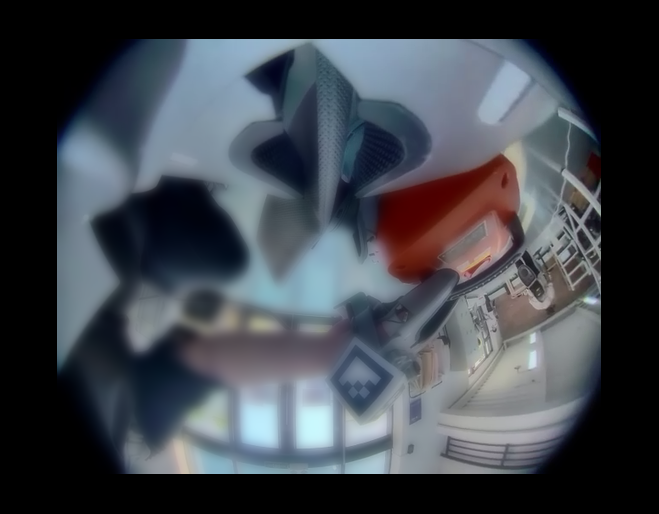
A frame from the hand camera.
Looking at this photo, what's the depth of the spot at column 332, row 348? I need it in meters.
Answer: 0.169 m
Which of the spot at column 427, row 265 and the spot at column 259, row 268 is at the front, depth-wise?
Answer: The spot at column 427, row 265
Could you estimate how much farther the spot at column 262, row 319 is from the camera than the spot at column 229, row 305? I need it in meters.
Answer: 0.245 m
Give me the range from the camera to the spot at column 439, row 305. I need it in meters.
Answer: 0.124 m
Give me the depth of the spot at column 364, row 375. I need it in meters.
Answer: 0.104 m
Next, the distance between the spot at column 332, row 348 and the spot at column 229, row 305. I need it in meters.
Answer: 2.179 m
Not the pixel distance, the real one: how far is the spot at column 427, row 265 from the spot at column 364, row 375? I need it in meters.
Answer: 0.146 m
